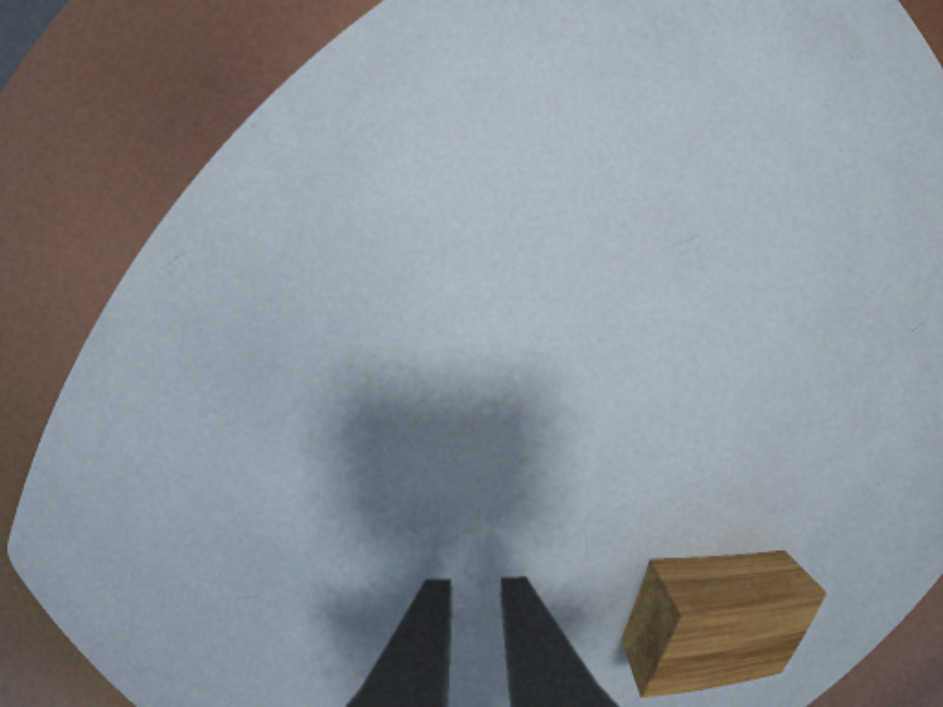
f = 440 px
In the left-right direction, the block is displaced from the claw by 7 centimeters right.
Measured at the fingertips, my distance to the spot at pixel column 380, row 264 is 9 centimeters.
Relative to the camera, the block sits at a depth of 10 centimeters.
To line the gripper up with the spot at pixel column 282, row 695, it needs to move 9 centimeters left.
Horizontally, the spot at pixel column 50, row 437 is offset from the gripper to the left.
